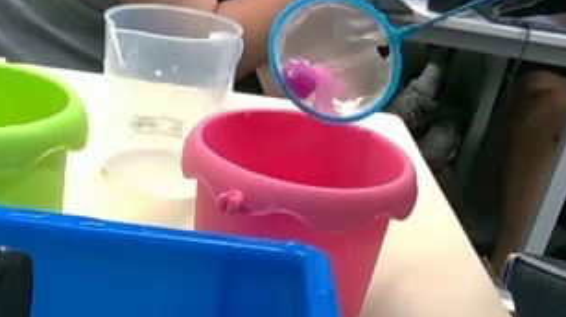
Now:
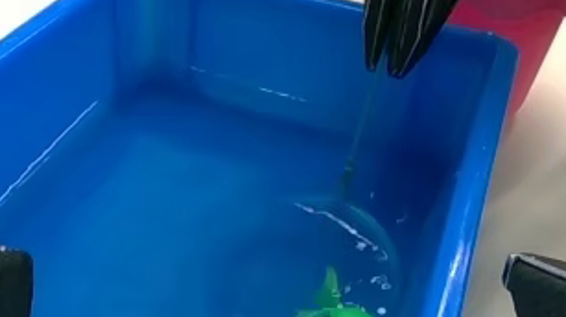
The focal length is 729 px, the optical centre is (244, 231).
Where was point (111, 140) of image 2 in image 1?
out of view
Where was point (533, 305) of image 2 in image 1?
on the gripper
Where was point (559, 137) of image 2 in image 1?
out of view
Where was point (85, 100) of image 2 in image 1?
out of view
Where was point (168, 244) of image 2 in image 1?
out of view
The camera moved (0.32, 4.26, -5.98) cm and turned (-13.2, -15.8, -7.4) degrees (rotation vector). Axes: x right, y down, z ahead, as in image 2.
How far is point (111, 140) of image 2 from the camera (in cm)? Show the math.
In image 1: out of view, so can't triangulate
Depth ≈ 35.7 cm
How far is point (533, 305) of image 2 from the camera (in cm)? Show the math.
In image 1: it moves with the camera, so can't triangulate
Depth ≈ 9.6 cm
